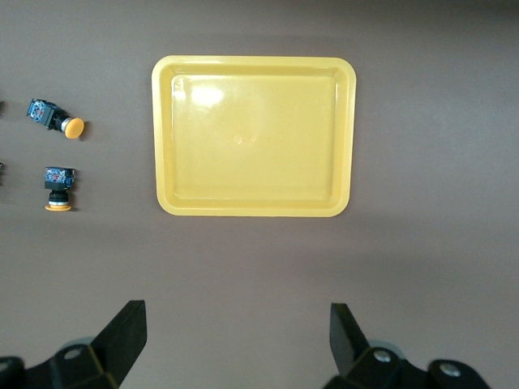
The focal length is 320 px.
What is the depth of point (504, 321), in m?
0.609
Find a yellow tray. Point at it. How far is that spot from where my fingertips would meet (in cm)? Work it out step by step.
Where the fingertips would meet: at (240, 309), depth: about 16.4 cm
Yellow tray: at (253, 134), depth: about 55.2 cm
Forward = object depth - fingertip depth = 55.2 - 16.4 = 38.8 cm
Right of the fingertips: about -0.3 cm
Down from the fingertips: about -16.7 cm
Straight-line distance = sqrt(forward^2 + right^2 + down^2) = sqrt(38.8^2 + (-0.3)^2 + (-16.7)^2) = 42.2 cm
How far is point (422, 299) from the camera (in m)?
0.601
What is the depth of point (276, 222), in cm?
57.7
